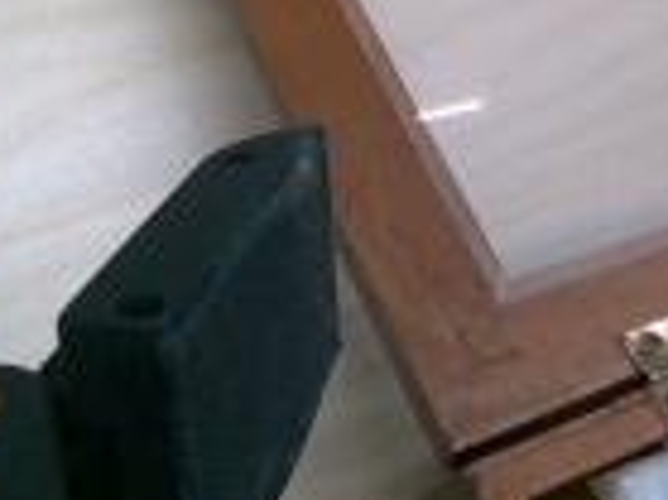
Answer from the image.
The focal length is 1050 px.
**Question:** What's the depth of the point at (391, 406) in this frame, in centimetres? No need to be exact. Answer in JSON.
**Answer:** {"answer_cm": 20}

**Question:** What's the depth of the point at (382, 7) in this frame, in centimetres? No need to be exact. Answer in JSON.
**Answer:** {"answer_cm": 23}

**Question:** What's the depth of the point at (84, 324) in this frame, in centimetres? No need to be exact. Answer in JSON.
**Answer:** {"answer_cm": 7}

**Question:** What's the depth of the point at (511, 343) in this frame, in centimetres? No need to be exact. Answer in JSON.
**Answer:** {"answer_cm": 15}

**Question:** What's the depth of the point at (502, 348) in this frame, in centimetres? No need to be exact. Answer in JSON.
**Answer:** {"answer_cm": 15}

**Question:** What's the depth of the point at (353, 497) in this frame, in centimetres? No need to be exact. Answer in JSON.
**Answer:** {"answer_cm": 19}

